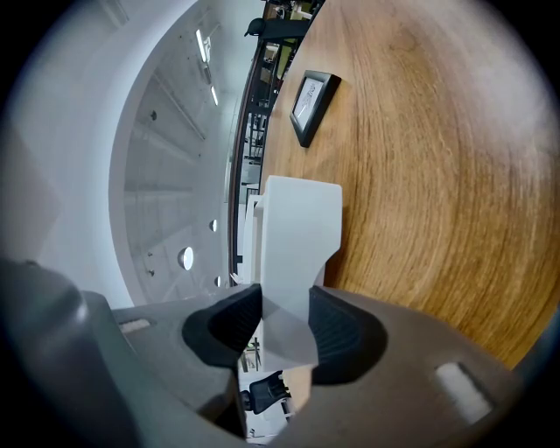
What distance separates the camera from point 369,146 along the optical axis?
0.284 feet

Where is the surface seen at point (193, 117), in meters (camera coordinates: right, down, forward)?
(-3.293, -3.887, 3.614)

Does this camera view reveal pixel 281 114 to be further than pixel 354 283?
Yes

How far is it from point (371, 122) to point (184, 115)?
5551mm

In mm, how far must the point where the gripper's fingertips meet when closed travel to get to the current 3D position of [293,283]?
19

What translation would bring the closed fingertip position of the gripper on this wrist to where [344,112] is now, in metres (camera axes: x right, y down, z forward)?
(0.075, -0.172, 0.005)

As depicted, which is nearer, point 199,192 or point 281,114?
point 281,114

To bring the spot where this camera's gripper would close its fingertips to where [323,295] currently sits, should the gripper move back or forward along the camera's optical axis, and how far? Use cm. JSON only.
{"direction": "back", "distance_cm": 2.4}

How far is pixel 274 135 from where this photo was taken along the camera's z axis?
550mm

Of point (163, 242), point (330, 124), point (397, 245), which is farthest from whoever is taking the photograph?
point (163, 242)

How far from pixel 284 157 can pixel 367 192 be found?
0.293m

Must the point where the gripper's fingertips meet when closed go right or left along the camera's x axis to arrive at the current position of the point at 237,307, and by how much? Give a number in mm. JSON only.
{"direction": "left", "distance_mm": 19}

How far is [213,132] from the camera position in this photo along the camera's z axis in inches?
182.30

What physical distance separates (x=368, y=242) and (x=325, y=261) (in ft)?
0.121

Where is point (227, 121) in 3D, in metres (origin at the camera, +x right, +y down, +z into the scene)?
(-2.380, -4.356, 4.663)

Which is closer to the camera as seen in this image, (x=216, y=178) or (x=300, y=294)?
(x=300, y=294)

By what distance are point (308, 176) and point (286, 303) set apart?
0.173 m

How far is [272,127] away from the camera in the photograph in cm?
63.5

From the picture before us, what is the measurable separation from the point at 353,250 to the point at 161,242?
4326 mm

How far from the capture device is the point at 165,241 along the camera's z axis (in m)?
3.002

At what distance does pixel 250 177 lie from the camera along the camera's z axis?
588.8cm

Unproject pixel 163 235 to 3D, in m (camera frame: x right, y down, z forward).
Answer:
(-3.317, 0.397, 2.943)

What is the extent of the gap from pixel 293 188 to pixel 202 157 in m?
6.292

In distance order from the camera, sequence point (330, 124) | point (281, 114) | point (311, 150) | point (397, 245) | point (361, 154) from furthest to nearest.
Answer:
point (281, 114) → point (311, 150) → point (330, 124) → point (361, 154) → point (397, 245)

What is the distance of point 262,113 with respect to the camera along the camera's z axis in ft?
3.031

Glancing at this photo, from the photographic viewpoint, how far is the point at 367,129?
86 millimetres

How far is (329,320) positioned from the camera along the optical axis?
0.068m
